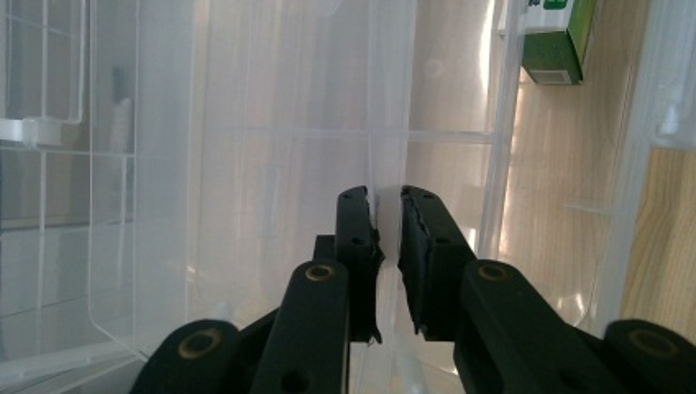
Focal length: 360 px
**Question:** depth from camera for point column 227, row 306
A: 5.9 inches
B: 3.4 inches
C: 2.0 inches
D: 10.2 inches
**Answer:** D: 10.2 inches

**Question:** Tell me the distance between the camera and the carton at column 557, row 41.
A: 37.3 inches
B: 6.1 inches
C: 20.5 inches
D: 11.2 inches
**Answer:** B: 6.1 inches

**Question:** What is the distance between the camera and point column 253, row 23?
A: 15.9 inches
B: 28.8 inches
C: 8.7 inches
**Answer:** C: 8.7 inches

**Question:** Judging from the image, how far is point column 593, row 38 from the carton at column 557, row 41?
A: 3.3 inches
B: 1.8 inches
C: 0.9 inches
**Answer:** A: 3.3 inches

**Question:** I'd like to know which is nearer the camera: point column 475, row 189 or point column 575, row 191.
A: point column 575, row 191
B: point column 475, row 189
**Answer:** A: point column 575, row 191

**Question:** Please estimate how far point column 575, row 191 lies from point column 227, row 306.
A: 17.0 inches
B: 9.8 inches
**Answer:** B: 9.8 inches

